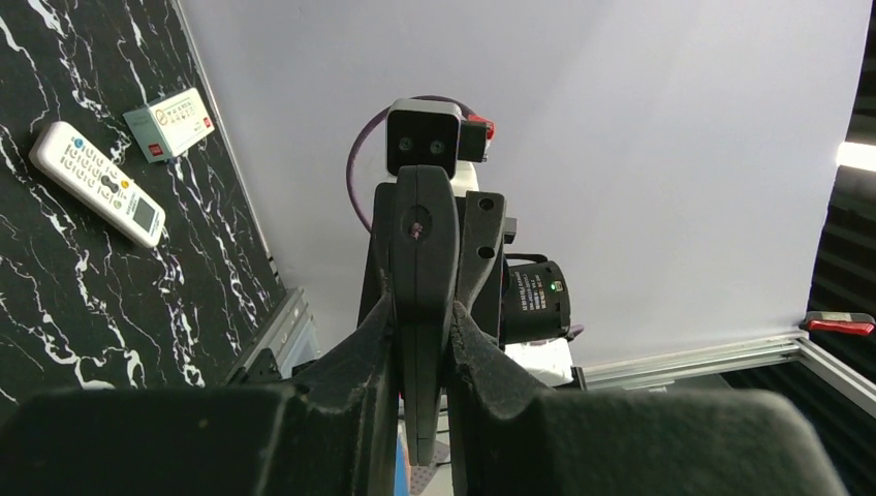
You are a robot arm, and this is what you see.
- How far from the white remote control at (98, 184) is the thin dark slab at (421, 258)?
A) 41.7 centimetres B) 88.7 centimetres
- A)
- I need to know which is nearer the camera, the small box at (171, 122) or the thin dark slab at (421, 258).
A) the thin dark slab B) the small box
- A)
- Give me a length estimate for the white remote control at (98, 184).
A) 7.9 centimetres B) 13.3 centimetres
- B)
